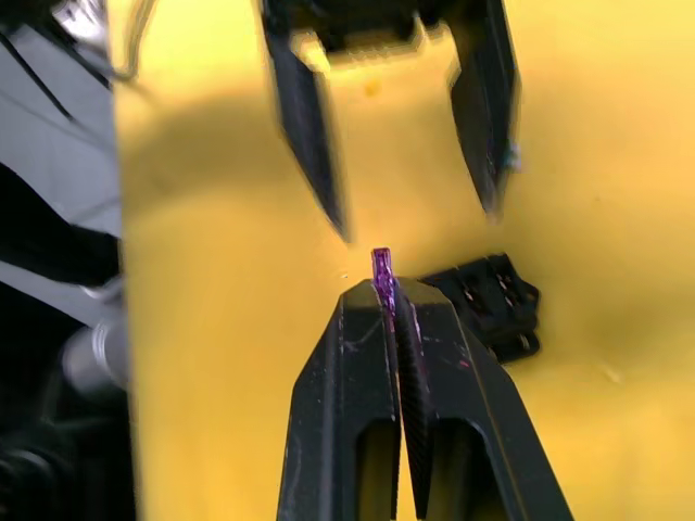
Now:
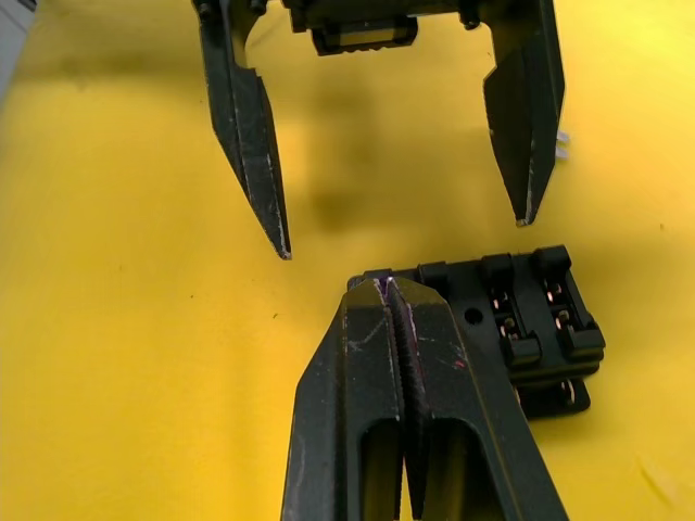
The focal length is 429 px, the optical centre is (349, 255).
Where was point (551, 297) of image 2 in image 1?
[503, 285]
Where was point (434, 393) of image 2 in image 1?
on the gripper
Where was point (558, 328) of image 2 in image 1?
[509, 304]
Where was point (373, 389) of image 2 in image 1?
on the gripper
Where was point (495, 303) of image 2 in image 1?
[467, 294]
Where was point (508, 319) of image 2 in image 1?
[477, 304]
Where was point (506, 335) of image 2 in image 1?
[475, 313]
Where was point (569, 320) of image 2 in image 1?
[517, 298]
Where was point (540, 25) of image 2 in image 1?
moved
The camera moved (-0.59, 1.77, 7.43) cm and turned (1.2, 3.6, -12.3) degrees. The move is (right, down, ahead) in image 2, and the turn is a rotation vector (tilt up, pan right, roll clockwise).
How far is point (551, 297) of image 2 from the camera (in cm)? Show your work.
In image 1: (503, 285)
Lens distortion: small
Corrected for the turn = (503, 285) rotated by (-1.2, -3.6, 12.3) degrees = (463, 322)
Shift in x = 463 - 551 = -88 px
Pixels from centre = 463 - 349 = 114 px
Depth = (focal length × move right - pixels from centre × move ahead) / shift = (429 × (-0.59) - 114 × 7.43) / (-88) = (-253.11 - 847.02) / (-88) = -1100.13 / (-88) = 12.5 cm
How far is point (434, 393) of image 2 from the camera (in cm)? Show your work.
In image 1: it moves with the camera, so can't triangulate
Estimated depth ≈ 6.0 cm
